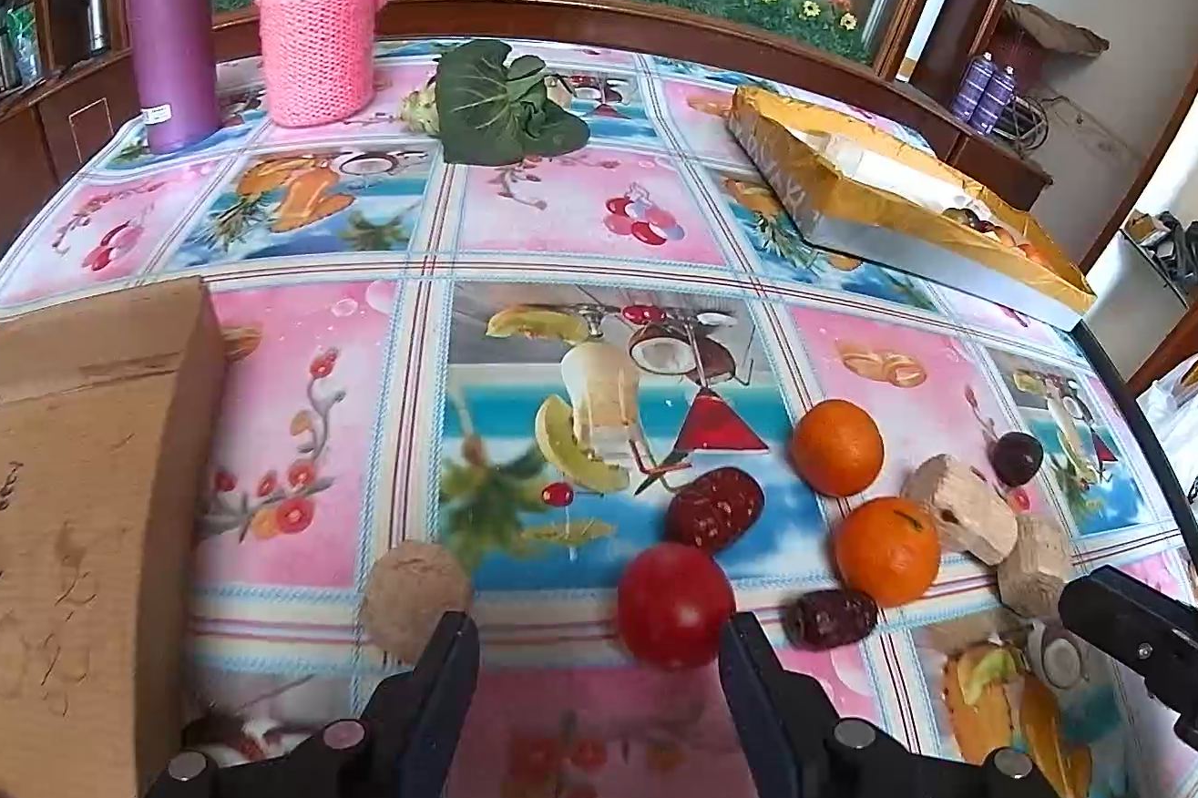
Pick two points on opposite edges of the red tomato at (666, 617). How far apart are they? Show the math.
Actual size ~ 3.1 cm
Edge pixels: (647, 664), (697, 547)
Apparent size = sqrt((697 - 647)**2 + (664 - 547)**2) = 127 px
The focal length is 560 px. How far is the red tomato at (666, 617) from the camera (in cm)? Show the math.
Distance = focal length * actual size / apparent size = 560 * 3.1 / 127 = 13.7 cm
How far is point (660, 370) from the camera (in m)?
0.20
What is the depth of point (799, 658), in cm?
14.9
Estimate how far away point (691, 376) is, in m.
0.20
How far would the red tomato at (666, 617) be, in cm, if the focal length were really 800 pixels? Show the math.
Distance = focal length * actual size / apparent size = 800 * 3.1 / 127 = 19.5 cm
